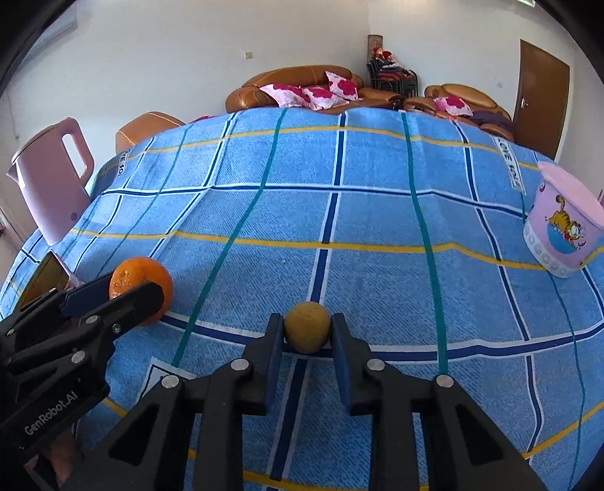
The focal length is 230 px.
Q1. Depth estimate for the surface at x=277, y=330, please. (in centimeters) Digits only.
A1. 10.2

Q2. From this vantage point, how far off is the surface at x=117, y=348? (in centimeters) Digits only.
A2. 12.1

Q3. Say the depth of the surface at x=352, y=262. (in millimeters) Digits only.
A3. 158

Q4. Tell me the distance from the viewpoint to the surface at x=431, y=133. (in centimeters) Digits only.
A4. 21.3

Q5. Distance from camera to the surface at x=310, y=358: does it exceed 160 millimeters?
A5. nope

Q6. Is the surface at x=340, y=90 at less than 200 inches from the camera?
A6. yep

